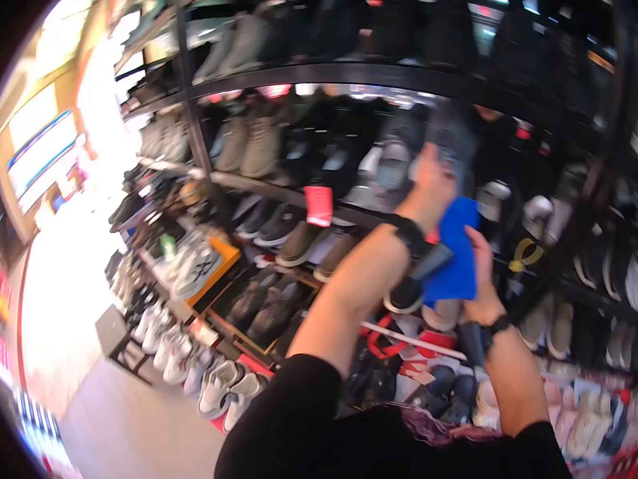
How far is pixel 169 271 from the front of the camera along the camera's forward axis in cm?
89.9

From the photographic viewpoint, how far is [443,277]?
1.115 feet

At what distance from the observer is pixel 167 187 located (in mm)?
1106

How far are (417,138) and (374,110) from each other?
0.203m

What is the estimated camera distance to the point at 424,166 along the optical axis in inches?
14.62

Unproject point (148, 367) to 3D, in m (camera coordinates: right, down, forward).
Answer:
(-1.155, 0.816, 1.159)

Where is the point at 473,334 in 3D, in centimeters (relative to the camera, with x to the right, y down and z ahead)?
(21.8, 13.6, 28.1)

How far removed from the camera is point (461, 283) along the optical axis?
32.2cm

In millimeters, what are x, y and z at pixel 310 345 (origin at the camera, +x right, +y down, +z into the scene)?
(-11, 117, 254)

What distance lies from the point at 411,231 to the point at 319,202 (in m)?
0.266

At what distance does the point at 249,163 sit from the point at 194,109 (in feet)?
0.960

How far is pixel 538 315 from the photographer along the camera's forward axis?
464 millimetres

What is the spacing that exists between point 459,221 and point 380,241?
5.96 inches

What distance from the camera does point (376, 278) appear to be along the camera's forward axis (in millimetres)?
305

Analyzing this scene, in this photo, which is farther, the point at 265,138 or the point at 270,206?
the point at 270,206

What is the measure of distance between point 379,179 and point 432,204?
0.192m

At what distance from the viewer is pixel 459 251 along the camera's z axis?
1.114 ft

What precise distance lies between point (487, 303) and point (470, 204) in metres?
0.168

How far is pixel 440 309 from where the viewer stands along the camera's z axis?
0.565 meters
